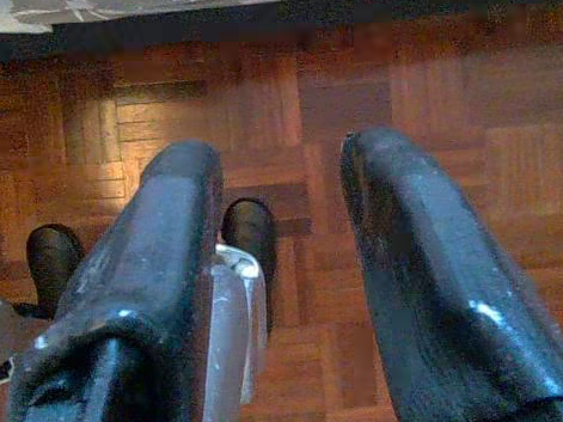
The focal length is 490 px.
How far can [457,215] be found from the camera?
65 mm

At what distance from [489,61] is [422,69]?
9.7 centimetres

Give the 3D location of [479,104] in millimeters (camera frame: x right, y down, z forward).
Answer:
(284, -153, 682)

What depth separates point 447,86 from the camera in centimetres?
67.7

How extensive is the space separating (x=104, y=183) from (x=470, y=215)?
2.216ft

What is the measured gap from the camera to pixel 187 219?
66mm

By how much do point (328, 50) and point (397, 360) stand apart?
2.113 feet

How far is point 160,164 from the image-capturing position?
7.9cm

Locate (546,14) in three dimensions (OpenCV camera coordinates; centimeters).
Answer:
(37.5, -27.8, 66.4)

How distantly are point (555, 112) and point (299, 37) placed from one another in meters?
0.385

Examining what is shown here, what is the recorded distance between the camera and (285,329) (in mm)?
712

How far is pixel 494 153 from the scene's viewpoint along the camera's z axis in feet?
2.270

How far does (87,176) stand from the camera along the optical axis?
2.222 feet

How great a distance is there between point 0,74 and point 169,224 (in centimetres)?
73.0

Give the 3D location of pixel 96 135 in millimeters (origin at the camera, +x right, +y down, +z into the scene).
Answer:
(-265, -107, 670)

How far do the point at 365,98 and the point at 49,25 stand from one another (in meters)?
0.410

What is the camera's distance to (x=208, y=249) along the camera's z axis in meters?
0.070

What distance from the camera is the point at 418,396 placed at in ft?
0.218
